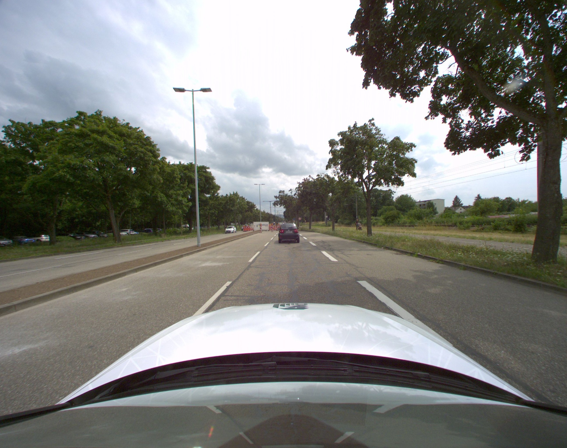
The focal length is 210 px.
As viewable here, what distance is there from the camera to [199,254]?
432 inches

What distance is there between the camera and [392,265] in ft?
24.5

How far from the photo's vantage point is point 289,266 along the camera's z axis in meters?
7.71

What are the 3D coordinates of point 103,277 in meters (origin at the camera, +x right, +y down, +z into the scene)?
(-5.01, 1.47, 5.77)

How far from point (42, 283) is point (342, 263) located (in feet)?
28.7

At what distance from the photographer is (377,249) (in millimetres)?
12012

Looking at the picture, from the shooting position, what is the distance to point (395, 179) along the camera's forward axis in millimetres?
14429

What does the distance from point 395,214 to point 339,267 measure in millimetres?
49858

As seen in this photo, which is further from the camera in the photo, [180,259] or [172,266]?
[180,259]

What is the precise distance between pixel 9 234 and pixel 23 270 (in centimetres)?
4156

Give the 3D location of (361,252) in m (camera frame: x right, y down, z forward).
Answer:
(3.78, 1.49, 10.85)

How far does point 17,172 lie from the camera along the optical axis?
21.1 meters

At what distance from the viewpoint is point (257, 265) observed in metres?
7.80

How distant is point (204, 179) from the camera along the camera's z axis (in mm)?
45621

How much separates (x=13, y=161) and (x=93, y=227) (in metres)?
33.5

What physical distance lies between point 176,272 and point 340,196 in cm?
2711

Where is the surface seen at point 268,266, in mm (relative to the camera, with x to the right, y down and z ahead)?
(-673, 1566, 7698)

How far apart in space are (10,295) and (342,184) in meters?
26.4

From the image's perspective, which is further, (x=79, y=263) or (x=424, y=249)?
(x=79, y=263)

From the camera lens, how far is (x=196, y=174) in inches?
540

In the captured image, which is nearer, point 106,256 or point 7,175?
point 106,256

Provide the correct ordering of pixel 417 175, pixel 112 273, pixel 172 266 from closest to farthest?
pixel 112 273 < pixel 172 266 < pixel 417 175

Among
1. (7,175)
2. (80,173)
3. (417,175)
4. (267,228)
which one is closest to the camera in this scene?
(417,175)
